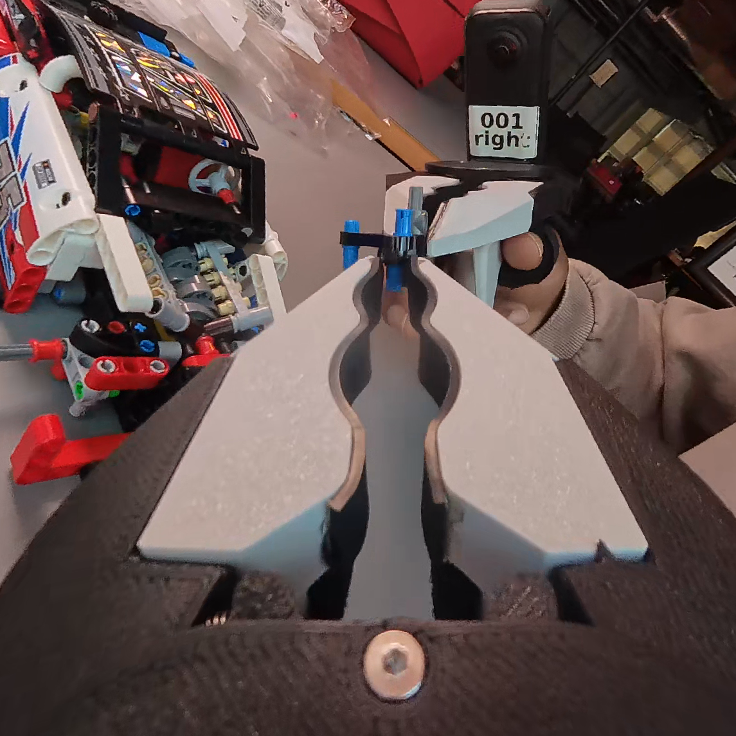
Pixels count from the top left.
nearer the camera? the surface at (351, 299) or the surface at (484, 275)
surface at (351, 299)

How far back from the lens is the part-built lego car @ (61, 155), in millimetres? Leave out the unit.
177

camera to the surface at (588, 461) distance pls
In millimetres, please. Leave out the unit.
76

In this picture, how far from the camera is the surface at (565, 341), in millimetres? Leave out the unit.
337

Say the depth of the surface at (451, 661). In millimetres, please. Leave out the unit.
54

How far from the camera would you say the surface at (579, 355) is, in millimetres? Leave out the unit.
352

